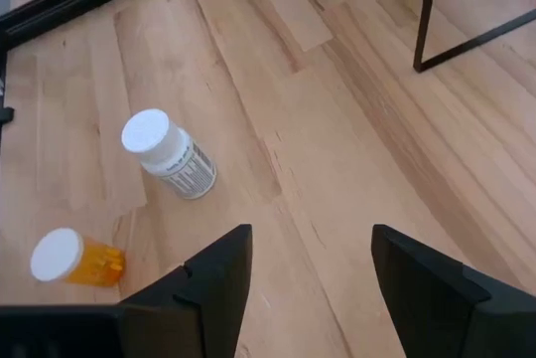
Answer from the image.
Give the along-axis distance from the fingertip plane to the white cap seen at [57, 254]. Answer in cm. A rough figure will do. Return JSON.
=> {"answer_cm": 13}
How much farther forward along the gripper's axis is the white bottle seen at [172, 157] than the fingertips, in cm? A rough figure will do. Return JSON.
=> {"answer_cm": 17}
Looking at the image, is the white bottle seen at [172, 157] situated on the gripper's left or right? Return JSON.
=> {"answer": "left"}
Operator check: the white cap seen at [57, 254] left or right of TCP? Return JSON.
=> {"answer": "left"}
